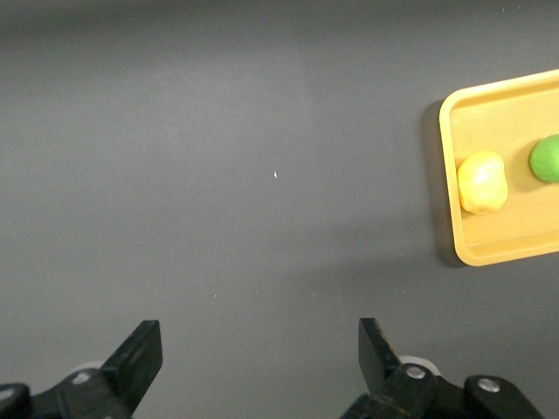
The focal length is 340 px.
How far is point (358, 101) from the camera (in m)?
0.507
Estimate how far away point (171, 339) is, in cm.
56.6
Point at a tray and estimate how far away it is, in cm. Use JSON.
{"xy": [488, 249], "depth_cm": 52.5}
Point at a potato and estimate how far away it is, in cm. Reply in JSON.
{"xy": [482, 182], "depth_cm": 47.2}
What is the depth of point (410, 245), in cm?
53.9
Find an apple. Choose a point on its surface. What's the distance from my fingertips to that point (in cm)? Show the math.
Where the fingertips would meet: at (260, 341), depth: about 16.4 cm
Apple: at (546, 159), depth: about 48.4 cm
Forward = object depth - fingertip depth = 48.4 - 16.4 = 32.0 cm
Right of the fingertips: about 39.1 cm
Down from the fingertips: about -14.0 cm
Straight-line distance = sqrt(forward^2 + right^2 + down^2) = sqrt(32.0^2 + 39.1^2 + (-14.0)^2) = 52.4 cm
